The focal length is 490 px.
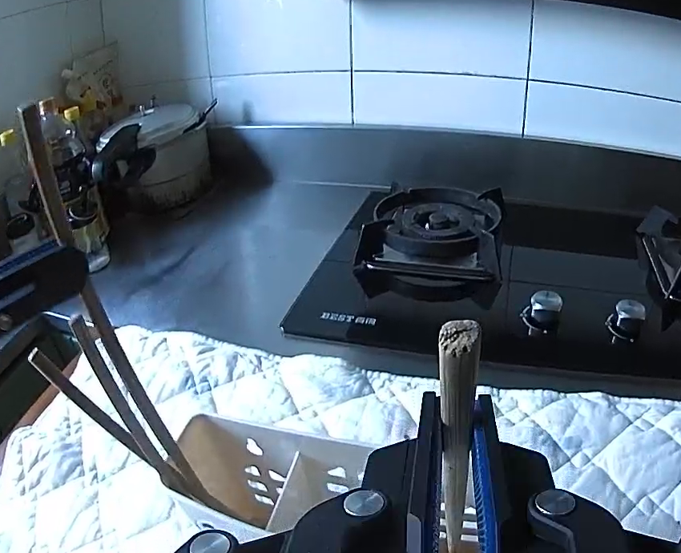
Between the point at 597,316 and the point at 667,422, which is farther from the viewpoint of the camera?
the point at 597,316

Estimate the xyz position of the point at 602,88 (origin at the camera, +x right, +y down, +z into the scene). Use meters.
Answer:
(0.444, -0.339, 0.734)

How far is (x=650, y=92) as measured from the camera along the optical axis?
0.699 meters

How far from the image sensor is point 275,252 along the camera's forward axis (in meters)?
0.782

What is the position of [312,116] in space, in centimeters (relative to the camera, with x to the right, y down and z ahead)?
(-6.5, -32.1, 96.7)

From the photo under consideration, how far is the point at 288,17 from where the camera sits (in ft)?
2.854

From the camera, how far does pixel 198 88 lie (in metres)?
1.018

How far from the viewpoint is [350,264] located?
724 mm

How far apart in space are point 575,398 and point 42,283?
0.448 metres

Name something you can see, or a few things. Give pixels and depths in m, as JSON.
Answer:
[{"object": "quilted white cloth", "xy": [610, 446], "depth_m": 0.377}, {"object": "white slotted holder", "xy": [259, 474], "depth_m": 0.300}]

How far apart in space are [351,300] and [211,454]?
0.380 meters

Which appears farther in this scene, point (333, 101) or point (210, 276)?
point (333, 101)

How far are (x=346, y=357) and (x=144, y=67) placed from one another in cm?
89.1

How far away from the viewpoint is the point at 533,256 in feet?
2.296

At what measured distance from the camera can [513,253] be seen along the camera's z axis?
0.715 metres

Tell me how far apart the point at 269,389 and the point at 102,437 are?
0.625 ft

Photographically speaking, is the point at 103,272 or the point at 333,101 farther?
the point at 333,101

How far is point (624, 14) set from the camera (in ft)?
2.130
